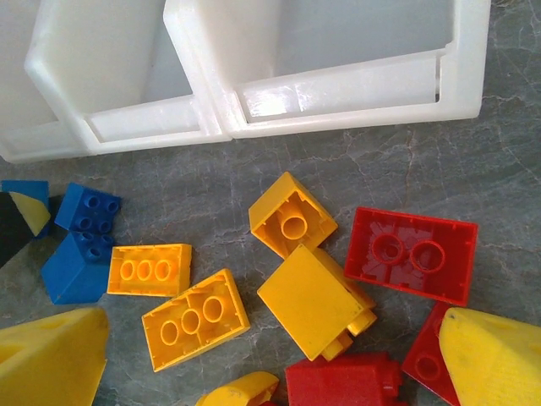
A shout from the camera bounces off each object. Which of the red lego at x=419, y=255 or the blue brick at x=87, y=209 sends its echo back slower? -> The blue brick.
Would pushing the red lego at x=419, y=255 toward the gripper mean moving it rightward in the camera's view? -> No.
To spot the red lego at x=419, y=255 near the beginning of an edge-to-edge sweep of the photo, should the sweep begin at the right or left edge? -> Right.
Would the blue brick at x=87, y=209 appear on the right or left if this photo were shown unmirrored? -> Left.
